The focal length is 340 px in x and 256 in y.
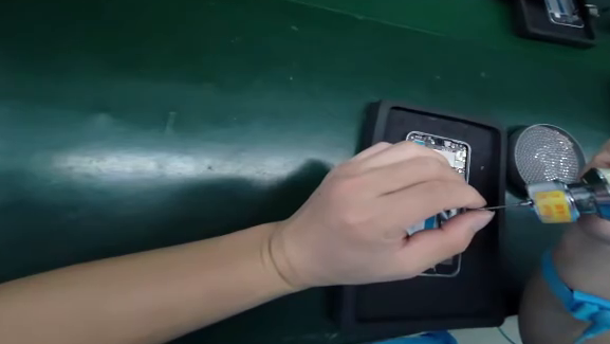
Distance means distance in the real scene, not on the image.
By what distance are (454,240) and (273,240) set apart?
102mm

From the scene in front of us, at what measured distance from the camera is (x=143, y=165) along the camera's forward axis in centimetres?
27.8

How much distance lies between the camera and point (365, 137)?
321 millimetres

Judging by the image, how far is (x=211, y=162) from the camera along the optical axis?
11.39 inches

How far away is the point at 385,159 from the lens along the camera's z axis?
0.616 ft

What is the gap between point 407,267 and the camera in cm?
18.7

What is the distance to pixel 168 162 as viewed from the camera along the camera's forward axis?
0.283 metres

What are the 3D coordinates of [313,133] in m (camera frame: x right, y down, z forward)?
(0.008, -0.046, 0.307)

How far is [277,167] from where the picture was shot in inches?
11.79

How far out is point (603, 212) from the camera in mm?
141

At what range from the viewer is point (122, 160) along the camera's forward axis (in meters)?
0.276

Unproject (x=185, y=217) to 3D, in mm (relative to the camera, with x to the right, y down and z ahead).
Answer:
(-84, 41, 290)

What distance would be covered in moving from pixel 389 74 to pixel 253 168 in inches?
7.23

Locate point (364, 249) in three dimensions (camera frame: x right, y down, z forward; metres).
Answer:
(0.031, 0.049, 0.176)
